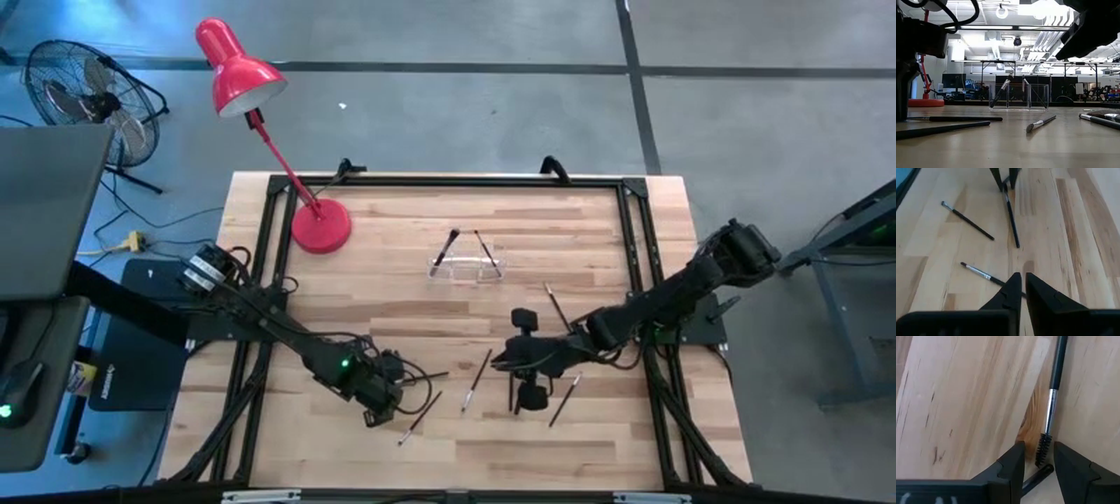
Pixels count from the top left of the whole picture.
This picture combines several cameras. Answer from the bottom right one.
**Question:** For alignment with the spoolie brush @ [1050, 407], how should the TCP move sideways and vertically in the tool frame, in centimetres? No need to be exact. Tell me briefly.
**Answer:** Just 1 centimetre right and 3 centimetres up.

**Question:** What's the depth of the spoolie brush @ [1050, 407] in this frame, in centimetres? No need to be exact. Tell me briefly.
**Answer:** 10 centimetres or so.

